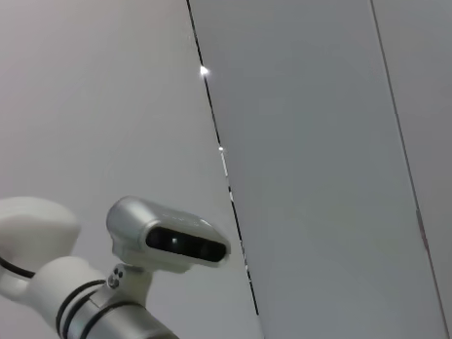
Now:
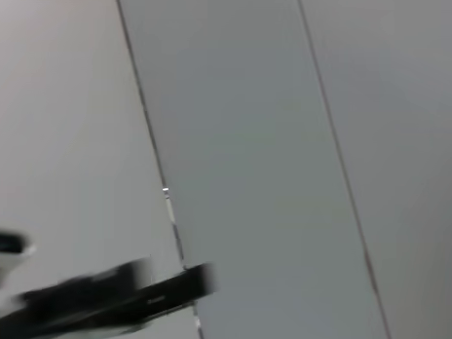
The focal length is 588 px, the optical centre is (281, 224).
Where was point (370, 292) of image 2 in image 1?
[422, 250]
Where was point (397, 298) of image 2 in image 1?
[449, 256]
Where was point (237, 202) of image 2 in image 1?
[291, 160]
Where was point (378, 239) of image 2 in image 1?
[432, 198]
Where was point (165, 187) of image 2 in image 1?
[220, 146]
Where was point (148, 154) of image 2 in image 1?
[205, 111]
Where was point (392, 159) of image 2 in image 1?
[450, 119]
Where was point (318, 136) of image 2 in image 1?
[376, 96]
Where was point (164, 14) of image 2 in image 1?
out of view
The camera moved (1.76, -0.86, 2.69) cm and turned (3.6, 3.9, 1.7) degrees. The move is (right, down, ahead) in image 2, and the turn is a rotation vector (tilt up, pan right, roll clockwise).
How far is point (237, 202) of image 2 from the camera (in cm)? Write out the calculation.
In image 1: (291, 160)
Lens distortion: small
With the camera's turn undone = (291, 160) rotated by (-3.6, -3.9, -1.7) degrees = (250, 197)
Disparity in x = 250 - 237 = 13 px
Pixels from centre = 250 - 281 = -31 px
Depth = (focal length * move right - pixels from centre * move ahead) / disparity = (588 * 1.76 - (-31) * 2.69) / 13 = (1034.88 - (-83.39)) / 13 = 1118.27 / 13 = 86.0 cm
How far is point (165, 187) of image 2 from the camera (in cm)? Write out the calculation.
In image 1: (220, 146)
Lens distortion: small
With the camera's turn undone = (220, 146) rotated by (-3.6, -3.9, -1.7) degrees = (178, 185)
Disparity in x = 178 - 165 = 13 px
Pixels from centre = 178 - 281 = -103 px
Depth = (focal length * move right - pixels from centre * move ahead) / disparity = (588 * 1.76 - (-103) * 2.69) / 13 = (1034.88 - (-277.07)) / 13 = 1311.95 / 13 = 100.9 cm
